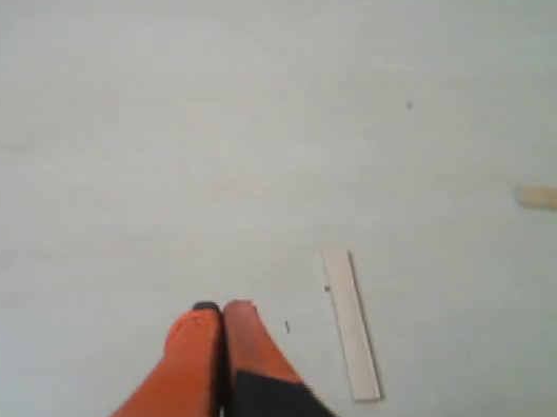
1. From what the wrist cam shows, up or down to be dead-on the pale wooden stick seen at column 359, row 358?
Down.
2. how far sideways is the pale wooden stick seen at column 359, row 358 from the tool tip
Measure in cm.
Right by 9.5 cm.
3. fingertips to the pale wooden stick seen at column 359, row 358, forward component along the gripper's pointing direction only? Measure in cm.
About 19.5 cm.
